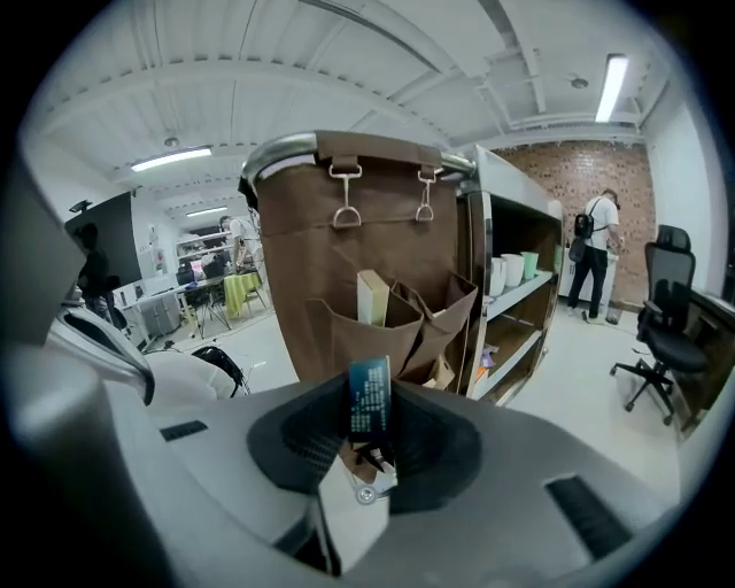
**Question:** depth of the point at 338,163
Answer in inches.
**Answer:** approximately 5.3 inches

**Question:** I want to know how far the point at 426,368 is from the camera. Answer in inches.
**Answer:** approximately 10.7 inches

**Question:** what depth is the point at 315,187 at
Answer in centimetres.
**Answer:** approximately 14.9 centimetres

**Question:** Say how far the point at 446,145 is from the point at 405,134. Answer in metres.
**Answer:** approximately 0.802 metres

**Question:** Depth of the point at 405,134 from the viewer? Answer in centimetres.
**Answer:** approximately 244.6 centimetres

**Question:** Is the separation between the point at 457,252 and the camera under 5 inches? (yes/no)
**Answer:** no

